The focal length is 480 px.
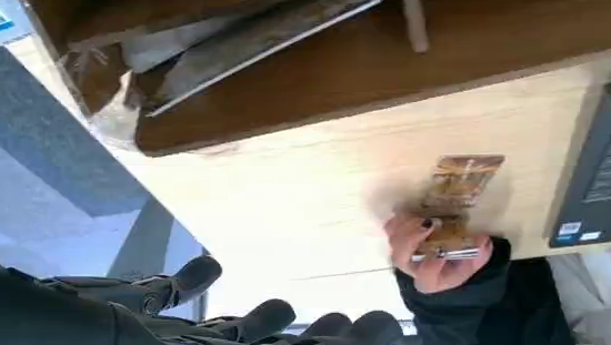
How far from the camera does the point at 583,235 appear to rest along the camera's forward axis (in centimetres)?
50.8

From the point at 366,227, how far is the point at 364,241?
30 millimetres

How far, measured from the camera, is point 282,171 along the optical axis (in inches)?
16.40

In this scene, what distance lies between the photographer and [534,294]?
2.081 ft

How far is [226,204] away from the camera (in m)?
0.46

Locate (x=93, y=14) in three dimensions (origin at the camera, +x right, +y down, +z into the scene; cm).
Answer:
(-6.9, -5.1, 15.5)

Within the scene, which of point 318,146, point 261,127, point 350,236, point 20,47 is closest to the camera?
point 261,127

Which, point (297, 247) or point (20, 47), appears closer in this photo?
point (20, 47)

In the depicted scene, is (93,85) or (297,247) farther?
(297,247)

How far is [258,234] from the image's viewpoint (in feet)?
1.69

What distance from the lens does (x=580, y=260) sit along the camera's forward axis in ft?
2.26

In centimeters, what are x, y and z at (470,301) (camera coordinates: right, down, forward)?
(18.2, 14.4, 53.8)

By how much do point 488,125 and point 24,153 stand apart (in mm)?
1633

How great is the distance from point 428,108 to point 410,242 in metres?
0.13

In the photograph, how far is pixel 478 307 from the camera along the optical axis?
0.57m

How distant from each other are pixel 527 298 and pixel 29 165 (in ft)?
5.39

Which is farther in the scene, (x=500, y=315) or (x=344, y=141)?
(x=500, y=315)

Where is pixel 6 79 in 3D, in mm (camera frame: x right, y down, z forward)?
(-836, -262, 1291)

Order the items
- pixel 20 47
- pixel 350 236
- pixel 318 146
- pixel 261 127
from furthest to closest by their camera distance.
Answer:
pixel 350 236 → pixel 318 146 → pixel 20 47 → pixel 261 127

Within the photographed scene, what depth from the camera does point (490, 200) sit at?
47.2 cm

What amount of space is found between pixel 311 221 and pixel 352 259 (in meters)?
0.11

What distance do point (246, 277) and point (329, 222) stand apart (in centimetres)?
17.8

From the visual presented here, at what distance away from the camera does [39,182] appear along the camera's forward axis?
1.74m
